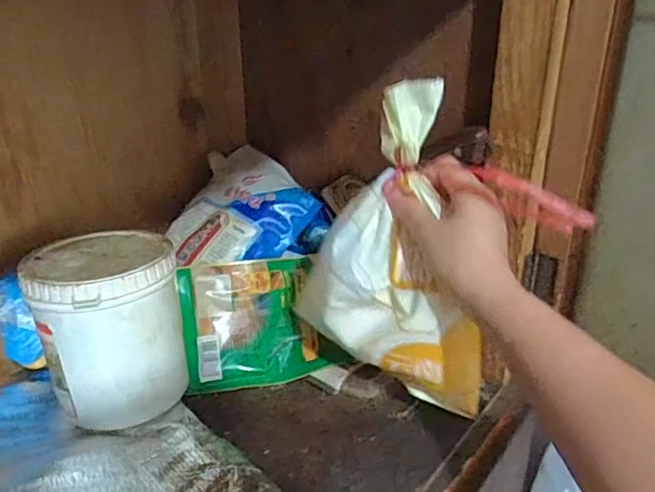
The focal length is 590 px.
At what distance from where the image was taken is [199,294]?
550mm

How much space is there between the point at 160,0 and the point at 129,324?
1.073ft

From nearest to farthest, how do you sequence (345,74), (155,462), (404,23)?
(155,462)
(404,23)
(345,74)

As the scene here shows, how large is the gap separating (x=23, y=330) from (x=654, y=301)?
522 mm

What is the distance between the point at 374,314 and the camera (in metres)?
0.44

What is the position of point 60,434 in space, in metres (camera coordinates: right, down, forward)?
(-0.213, 0.150, 0.470)

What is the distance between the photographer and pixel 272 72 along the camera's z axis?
0.61 m

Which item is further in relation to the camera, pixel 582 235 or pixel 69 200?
pixel 69 200

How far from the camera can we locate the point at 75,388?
0.45 metres

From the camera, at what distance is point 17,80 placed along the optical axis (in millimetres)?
494

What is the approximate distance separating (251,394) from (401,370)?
156 millimetres

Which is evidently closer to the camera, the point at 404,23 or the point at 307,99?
the point at 404,23

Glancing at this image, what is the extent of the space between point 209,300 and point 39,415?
167 millimetres

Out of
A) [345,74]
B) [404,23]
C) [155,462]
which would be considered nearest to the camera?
[155,462]

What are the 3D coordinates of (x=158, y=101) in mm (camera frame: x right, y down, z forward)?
(-175, -149, 610)

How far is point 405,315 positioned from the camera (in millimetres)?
424

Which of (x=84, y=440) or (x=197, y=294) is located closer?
(x=84, y=440)

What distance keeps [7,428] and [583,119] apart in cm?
50.2

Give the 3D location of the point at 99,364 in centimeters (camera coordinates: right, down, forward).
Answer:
(-17.2, 8.9, 44.4)

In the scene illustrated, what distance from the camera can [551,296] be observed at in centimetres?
51.0

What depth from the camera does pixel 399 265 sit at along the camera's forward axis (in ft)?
1.38

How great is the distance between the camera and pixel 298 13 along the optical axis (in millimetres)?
569

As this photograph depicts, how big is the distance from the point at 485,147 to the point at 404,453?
24.9 cm
